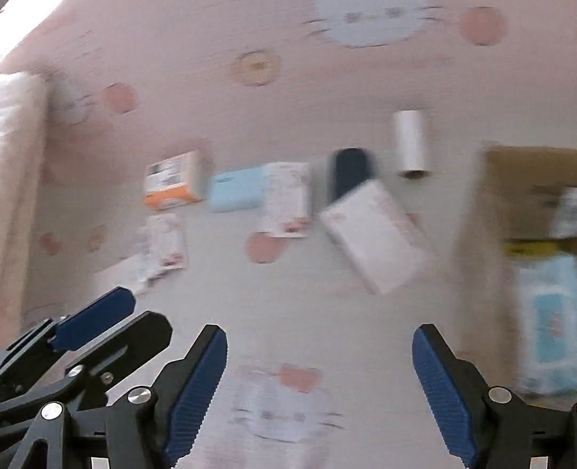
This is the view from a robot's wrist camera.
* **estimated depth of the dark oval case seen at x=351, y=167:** 47.0cm
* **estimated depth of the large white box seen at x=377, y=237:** 42.2cm
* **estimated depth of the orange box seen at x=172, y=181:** 54.0cm
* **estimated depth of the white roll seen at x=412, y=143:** 44.1cm
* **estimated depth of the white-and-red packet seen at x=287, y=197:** 47.4cm
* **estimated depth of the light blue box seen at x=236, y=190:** 51.8cm
